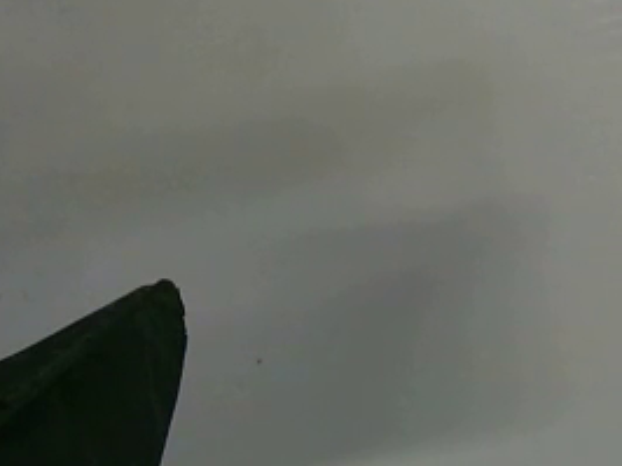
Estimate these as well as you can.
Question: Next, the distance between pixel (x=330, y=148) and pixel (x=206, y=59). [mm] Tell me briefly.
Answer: Somewhere around 33 millimeters.

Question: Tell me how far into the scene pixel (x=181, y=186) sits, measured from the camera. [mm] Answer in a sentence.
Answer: I'd say 214 millimeters.

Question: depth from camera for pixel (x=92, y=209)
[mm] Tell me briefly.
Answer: Looks like 218 millimeters.

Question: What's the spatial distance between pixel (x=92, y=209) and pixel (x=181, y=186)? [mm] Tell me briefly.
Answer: About 21 millimeters, straight-line.

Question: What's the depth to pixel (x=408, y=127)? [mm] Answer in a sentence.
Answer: I'd estimate 203 millimeters.

